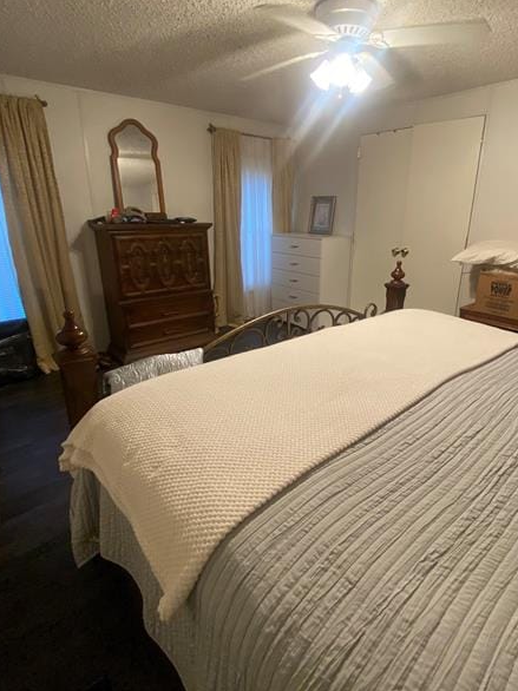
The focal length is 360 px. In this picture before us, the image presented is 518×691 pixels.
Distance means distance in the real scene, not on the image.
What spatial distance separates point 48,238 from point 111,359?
1140 millimetres

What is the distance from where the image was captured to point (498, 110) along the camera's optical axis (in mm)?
2451

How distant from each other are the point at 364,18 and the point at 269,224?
2.78m

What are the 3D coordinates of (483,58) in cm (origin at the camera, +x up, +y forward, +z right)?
(183, 200, 142)

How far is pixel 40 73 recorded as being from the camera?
2.61 metres

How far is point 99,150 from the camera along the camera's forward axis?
3.16 metres

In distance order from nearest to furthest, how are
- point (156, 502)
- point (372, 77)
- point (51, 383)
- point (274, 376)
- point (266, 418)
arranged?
point (156, 502)
point (266, 418)
point (274, 376)
point (372, 77)
point (51, 383)

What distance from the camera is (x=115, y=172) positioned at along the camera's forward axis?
3.25m

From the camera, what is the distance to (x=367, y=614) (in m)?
0.60

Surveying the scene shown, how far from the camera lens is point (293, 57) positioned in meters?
2.10

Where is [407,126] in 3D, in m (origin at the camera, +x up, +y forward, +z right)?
(2.03, 3.03, 1.38)

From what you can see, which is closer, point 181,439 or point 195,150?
point 181,439

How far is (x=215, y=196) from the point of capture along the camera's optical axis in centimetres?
375

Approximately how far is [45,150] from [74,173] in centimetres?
27

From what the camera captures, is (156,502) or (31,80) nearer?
(156,502)

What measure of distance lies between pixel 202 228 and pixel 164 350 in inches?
47.0

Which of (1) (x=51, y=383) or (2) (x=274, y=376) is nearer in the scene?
(2) (x=274, y=376)

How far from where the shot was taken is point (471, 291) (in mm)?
2958

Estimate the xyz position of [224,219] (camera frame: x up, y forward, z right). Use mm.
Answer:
(1380, 3825, -352)

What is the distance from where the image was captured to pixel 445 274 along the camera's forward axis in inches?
121

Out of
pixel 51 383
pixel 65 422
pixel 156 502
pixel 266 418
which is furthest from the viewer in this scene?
pixel 51 383

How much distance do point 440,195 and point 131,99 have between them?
2.88 metres

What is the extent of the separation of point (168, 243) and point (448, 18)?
252 centimetres
